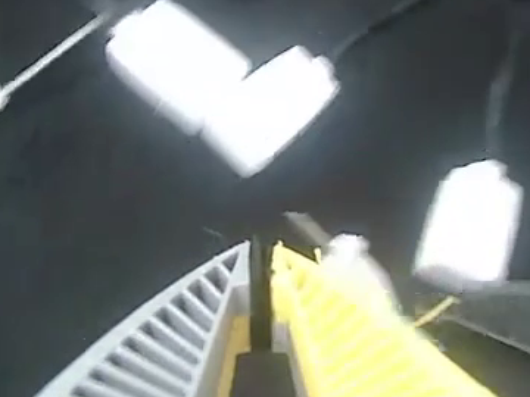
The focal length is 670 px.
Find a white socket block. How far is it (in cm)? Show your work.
Position in the image: (464, 252)
Edges: (427, 216), (515, 235)
Size in the image = √((515 − 427)² + (235 − 216)²) = 90 px
Physical size ≈ 3.8 cm
Depth = focal length × physical size / size in the image = 670 × 3.8 / 90 = 28.3 cm
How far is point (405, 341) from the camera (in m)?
0.094
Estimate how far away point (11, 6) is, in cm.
29.1
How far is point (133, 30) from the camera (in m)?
0.287
